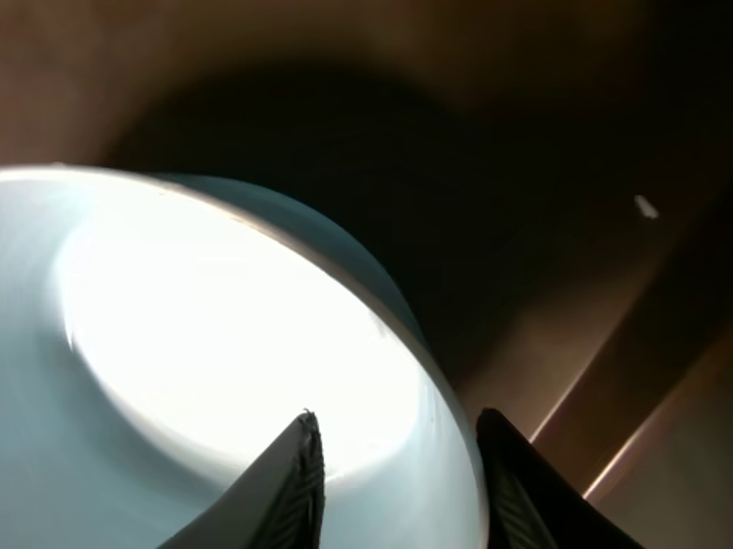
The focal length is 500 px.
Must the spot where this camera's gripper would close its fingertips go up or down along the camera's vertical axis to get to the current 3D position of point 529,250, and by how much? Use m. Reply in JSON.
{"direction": "up", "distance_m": 0.040}

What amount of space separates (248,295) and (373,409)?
40mm

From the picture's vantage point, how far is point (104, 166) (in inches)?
4.49

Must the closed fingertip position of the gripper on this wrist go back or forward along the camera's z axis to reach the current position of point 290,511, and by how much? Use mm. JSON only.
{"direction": "back", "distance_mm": 19}

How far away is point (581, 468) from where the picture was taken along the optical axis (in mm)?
120

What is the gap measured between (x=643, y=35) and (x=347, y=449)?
11.1 centimetres

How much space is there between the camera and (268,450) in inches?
3.16

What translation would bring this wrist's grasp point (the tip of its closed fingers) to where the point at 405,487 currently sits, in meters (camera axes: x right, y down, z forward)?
(0.005, 0.014, 0.018)

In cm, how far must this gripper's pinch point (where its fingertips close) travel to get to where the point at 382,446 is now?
2.8

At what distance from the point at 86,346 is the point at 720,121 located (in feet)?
0.479

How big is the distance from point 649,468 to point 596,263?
5.0cm

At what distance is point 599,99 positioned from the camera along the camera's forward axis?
9.6 cm

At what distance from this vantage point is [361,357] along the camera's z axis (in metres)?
0.114

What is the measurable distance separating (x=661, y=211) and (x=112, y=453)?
13.8cm

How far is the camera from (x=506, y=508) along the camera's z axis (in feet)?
0.210

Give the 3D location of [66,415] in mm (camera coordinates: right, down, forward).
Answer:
(-69, 32, 116)

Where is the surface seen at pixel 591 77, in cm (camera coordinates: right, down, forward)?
(4.4, -3.9, 9.5)

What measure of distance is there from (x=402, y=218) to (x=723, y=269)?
0.223 feet

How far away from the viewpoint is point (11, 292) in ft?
0.333

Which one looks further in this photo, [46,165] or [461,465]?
[46,165]

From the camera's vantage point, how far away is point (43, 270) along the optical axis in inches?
4.13

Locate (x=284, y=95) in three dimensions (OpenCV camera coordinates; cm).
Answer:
(-1.7, -3.7, 10.3)

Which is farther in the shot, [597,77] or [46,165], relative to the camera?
[46,165]

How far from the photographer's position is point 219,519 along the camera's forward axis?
0.062 meters
